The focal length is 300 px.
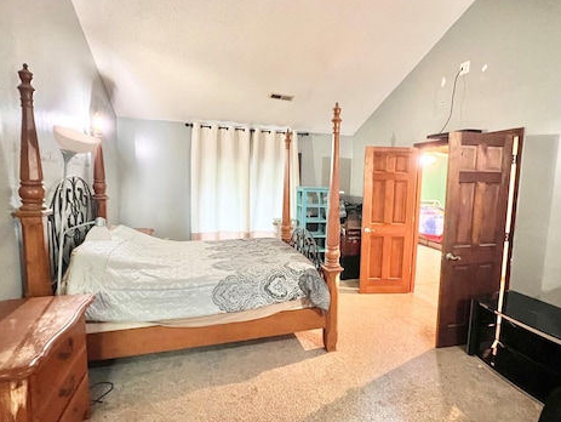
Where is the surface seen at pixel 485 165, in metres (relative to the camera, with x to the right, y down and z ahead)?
(1.82, -0.40, 2.52)

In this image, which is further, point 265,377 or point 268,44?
point 268,44

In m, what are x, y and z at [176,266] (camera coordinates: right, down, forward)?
(-0.84, 0.46, 2.56)

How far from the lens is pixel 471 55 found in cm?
299

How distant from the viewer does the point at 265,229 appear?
5.20m

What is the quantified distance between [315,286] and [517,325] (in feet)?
5.02

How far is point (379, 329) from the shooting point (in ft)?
9.61

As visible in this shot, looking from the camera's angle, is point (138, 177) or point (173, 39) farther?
point (138, 177)

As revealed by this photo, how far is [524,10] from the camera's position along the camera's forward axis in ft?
8.12

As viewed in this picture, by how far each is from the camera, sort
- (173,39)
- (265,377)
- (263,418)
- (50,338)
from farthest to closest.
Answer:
(173,39) → (265,377) → (263,418) → (50,338)

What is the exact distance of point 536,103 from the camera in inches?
95.4

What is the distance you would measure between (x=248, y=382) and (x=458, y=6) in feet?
13.0

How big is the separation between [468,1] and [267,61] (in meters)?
2.14

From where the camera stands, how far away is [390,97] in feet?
14.1

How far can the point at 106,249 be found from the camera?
2399mm

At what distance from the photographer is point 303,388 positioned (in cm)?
211

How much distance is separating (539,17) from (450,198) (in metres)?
1.65

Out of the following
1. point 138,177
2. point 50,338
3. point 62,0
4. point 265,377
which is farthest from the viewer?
point 138,177

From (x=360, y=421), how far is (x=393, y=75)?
386 centimetres

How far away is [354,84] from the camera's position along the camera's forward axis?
4.00 meters

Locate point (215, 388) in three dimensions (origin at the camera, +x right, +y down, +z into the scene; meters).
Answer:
(-0.45, 1.25, 2.15)

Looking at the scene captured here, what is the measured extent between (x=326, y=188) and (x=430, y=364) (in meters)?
3.02

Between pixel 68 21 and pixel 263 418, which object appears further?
pixel 68 21
